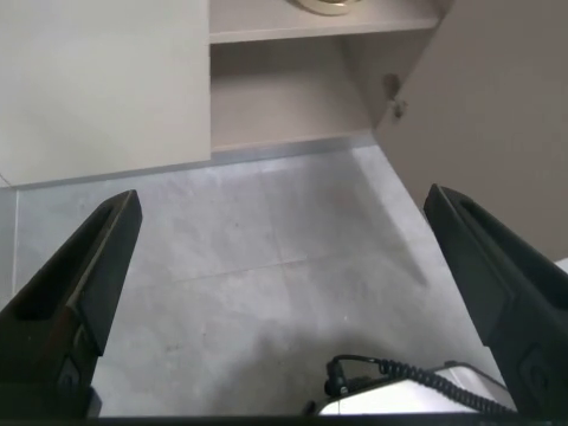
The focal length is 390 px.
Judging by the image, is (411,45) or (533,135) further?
(411,45)

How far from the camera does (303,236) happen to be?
885 millimetres

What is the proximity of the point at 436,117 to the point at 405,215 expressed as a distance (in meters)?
0.313

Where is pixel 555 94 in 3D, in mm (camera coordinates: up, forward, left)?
(153, 524, -350)

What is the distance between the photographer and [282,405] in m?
0.718

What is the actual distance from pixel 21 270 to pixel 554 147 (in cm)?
91.2

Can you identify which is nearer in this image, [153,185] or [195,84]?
[195,84]

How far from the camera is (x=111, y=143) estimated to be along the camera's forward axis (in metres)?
0.672

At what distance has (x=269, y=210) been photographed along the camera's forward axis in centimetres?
89.7

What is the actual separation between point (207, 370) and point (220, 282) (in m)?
0.175

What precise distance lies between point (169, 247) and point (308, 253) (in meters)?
0.301

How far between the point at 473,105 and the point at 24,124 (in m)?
0.702

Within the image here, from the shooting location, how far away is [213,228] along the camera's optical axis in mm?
849

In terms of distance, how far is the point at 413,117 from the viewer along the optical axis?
0.755 metres

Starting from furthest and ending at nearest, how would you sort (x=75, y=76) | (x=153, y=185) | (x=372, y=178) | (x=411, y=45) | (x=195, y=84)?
1. (x=372, y=178)
2. (x=153, y=185)
3. (x=411, y=45)
4. (x=195, y=84)
5. (x=75, y=76)

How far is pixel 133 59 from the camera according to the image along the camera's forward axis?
1.730ft

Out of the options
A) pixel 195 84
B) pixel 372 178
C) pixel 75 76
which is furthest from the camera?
pixel 372 178

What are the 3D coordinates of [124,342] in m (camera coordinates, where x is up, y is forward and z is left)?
(-0.247, 0.715, 0.304)

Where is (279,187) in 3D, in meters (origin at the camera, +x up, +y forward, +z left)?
(0.061, 0.928, 0.012)

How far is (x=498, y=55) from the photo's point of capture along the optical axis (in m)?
0.586

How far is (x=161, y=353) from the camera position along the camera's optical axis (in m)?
0.720

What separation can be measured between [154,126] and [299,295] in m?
0.443

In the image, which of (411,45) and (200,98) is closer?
(200,98)
